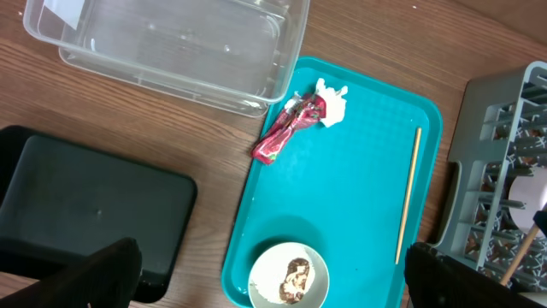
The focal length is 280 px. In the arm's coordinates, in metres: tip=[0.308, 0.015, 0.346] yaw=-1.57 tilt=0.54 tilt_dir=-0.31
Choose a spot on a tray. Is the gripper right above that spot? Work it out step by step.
Tray: at (321, 201)
Spot straight below the gripper: (233, 188)
Gap right in the picture: about 0.146 m
Gap up in the picture: about -0.022 m
Picture right, in the arm's axes = (cos(yaw), sin(yaw)) = (cos(-1.57), sin(-1.57)) = (0.001, -1.000)
Picture up, in the arm's axes = (-sin(yaw), cos(yaw)) = (1.000, 0.001)
Move = gap right * picture right + gap up * picture up = 0.146 * (0.001, -1.000) + (-0.022) * (1.000, 0.001) = (-0.022, -0.146) m
New position = tip + move = (0.308, 0.015) + (-0.022, -0.146) = (0.286, -0.131) m
Length of the move = sqrt((-0.022)^2 + (-0.146)^2) = 0.148 m
Lined up (within 0.02 m)? 0.148 >= 0.02, so no
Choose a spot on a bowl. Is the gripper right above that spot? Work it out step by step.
Bowl: at (268, 270)
Spot straight below the gripper: (233, 188)
Gap right in the picture: about 0.056 m
Gap up in the picture: about -0.126 m
Picture right, in the arm's axes = (cos(yaw), sin(yaw)) = (cos(-1.57), sin(-1.57)) = (0.001, -1.000)
Picture up, in the arm's axes = (-sin(yaw), cos(yaw)) = (1.000, 0.001)
Move = gap right * picture right + gap up * picture up = 0.056 * (0.001, -1.000) + (-0.126) * (1.000, 0.001) = (-0.126, -0.056) m
New position = tip + move = (0.308, 0.015) + (-0.126, -0.056) = (0.182, -0.041) m
Length of the move = sqrt((-0.126)^2 + (-0.056)^2) = 0.138 m
Lined up (within 0.02 m)? 0.138 >= 0.02, so no
